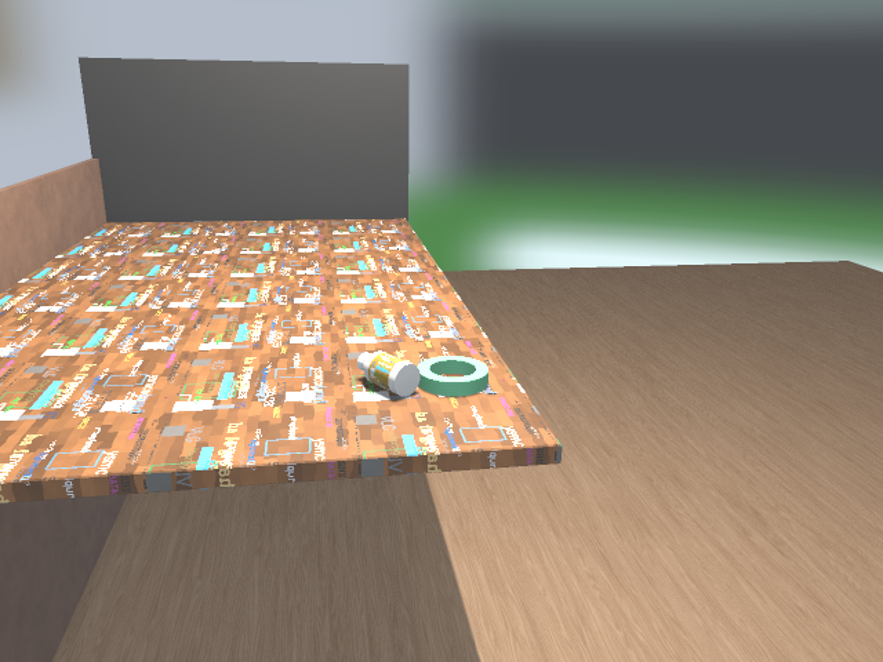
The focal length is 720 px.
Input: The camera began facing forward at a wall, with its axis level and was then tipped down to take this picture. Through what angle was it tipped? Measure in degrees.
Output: 19
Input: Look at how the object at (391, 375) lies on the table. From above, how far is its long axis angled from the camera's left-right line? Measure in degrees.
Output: 47
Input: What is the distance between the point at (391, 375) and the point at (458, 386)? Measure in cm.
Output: 10.6
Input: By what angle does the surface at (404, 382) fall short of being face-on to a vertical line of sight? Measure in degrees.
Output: 90
